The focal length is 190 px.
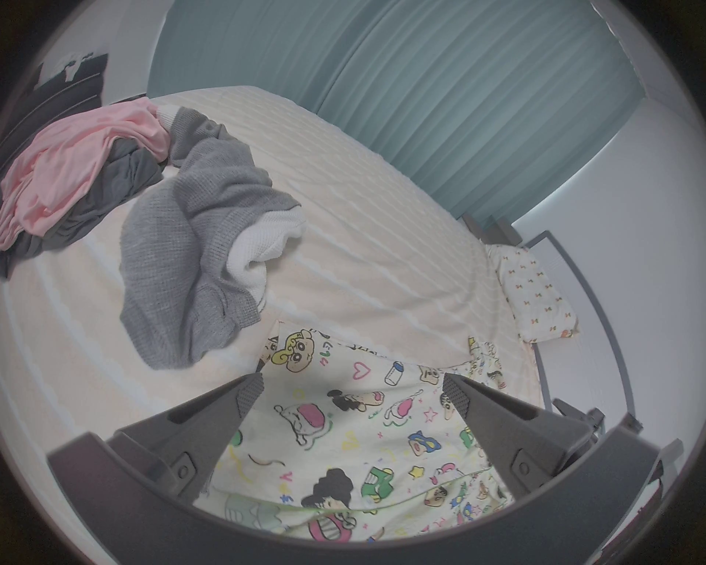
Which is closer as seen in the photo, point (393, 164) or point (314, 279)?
point (314, 279)

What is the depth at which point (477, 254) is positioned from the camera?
86.4cm

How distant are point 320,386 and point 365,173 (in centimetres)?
64.6

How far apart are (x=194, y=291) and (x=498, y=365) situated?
0.635 m

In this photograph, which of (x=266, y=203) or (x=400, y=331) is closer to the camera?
(x=266, y=203)

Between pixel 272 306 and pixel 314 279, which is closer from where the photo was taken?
pixel 272 306

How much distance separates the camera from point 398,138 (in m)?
1.012

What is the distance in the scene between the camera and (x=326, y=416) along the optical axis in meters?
0.153

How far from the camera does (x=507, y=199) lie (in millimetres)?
1187

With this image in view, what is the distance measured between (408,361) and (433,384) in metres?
0.063

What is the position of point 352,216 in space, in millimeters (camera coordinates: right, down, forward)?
(2, -143, 401)

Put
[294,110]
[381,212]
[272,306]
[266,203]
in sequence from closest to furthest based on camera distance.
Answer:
[266,203]
[272,306]
[381,212]
[294,110]

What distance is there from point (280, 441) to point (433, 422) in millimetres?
212

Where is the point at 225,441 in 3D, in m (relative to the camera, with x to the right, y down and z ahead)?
(-0.051, 0.065, 0.055)

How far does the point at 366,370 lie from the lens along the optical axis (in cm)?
21.5

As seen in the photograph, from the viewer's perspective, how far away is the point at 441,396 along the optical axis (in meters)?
0.253

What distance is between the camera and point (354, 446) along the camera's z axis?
15.2 centimetres

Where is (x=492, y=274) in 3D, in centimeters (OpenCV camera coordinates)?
(72.0, -4.2, 84.1)

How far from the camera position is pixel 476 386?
67 mm

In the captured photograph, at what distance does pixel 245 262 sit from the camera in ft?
0.505

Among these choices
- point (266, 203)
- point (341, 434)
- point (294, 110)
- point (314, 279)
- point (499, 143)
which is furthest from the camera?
point (499, 143)

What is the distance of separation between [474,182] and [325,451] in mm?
1616

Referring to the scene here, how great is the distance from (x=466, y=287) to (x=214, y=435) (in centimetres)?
64.4
